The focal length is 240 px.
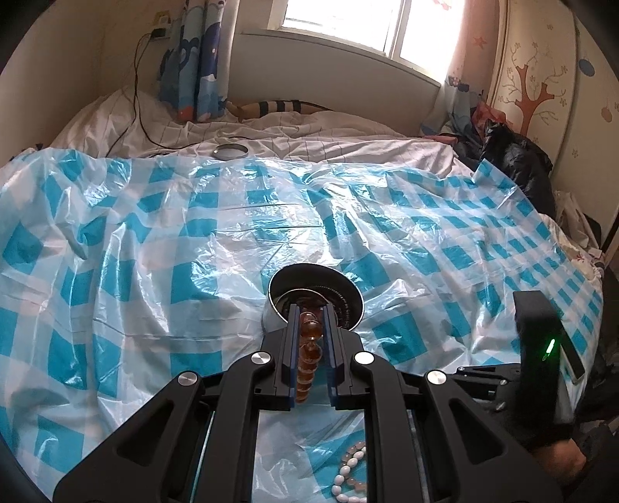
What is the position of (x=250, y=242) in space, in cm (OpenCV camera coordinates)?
(-7.9, -1.4, 32.8)

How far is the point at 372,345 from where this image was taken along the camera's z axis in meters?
0.239

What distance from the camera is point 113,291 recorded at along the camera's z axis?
0.194 m

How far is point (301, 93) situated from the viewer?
0.879m

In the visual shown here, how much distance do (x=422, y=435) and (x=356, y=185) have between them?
1.657ft

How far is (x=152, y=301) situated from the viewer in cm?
20.9

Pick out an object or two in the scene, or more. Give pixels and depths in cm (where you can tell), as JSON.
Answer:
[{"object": "amber bead bracelet", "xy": [308, 348]}, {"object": "blue-and-white checked plastic sheet", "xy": [194, 240], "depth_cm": 29.1}]

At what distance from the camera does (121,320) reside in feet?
0.598

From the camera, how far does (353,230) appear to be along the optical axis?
1.261 ft

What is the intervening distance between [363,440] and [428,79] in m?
1.486

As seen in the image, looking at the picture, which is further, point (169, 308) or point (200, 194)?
point (200, 194)

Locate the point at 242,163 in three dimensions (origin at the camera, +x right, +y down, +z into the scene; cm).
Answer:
(-15.5, -21.4, 53.1)

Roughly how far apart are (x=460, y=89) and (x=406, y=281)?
127.3 cm

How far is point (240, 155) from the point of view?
58.9cm

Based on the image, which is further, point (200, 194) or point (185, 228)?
point (200, 194)

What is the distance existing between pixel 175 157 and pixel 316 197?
36.2 cm

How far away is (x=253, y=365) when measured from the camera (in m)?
0.073

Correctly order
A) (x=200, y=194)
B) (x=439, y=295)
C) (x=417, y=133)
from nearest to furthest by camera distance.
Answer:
(x=439, y=295) → (x=200, y=194) → (x=417, y=133)
